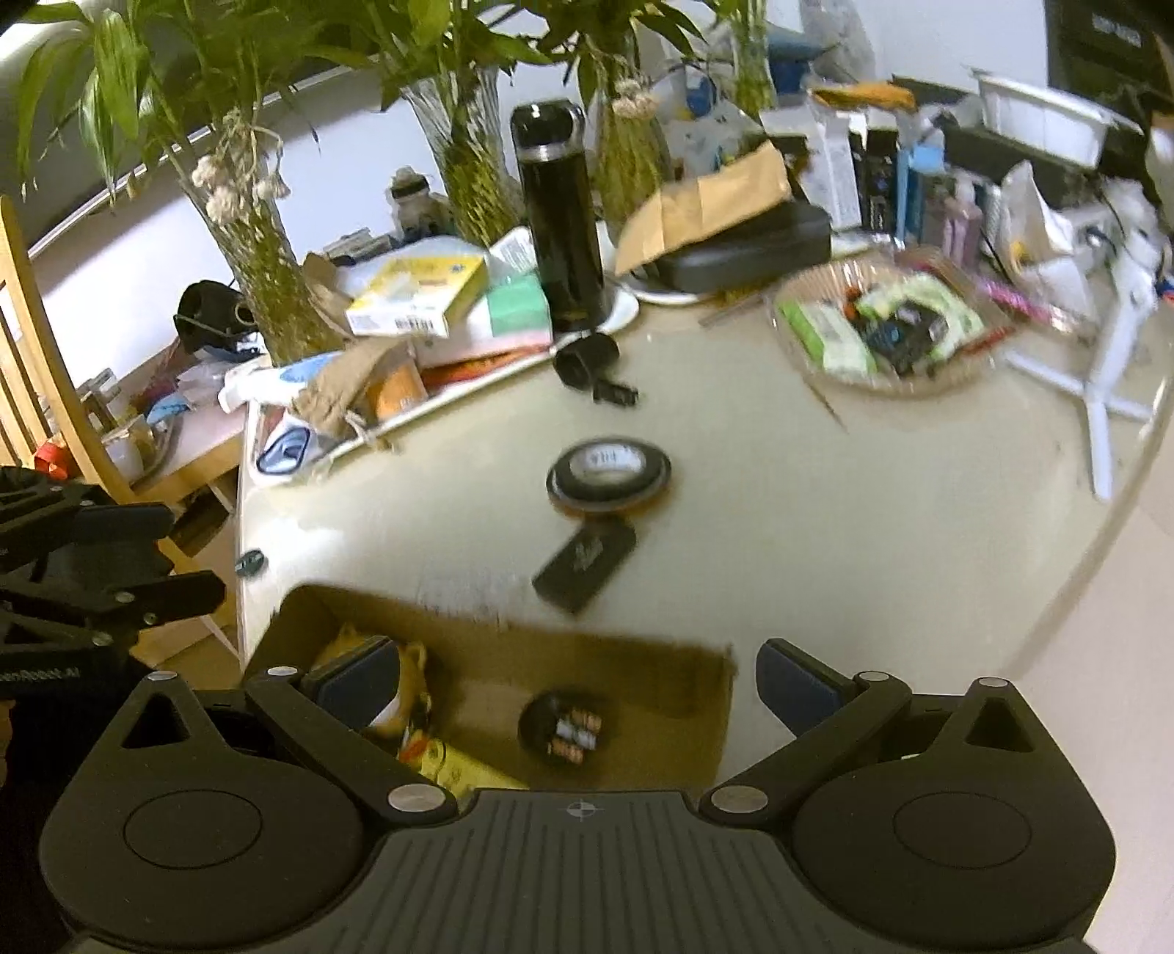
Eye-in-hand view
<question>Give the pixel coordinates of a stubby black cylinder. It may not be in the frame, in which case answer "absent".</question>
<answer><582, 360></answer>
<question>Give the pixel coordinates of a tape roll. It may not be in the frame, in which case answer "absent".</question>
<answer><608, 470></answer>
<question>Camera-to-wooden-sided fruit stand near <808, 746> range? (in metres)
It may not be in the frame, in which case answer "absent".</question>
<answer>absent</answer>
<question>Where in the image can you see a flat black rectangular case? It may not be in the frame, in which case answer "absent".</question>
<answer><587, 561></answer>
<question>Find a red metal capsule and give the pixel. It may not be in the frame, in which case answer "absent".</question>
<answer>absent</answer>
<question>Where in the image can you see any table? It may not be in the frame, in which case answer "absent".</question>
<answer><807, 470></answer>
